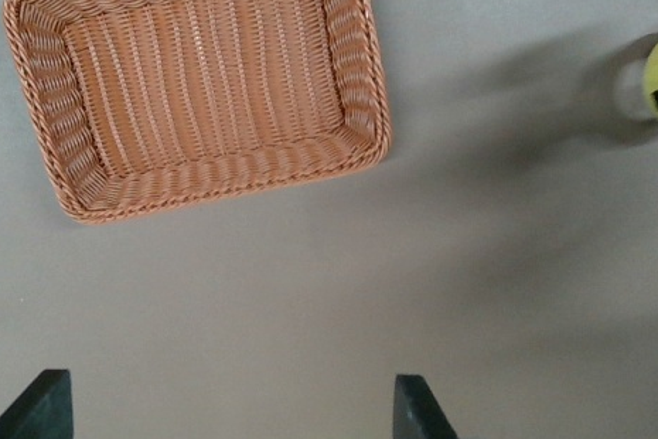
Operator: How far apart sideways are the gripper tips and the brown wicker basket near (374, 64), and in what direction? Answer in centimetres.
Robot: 11 centimeters to the right
Operator: how far forward must the claw go to be level with the brown wicker basket
Answer in centimetres.
Robot: 38 centimeters
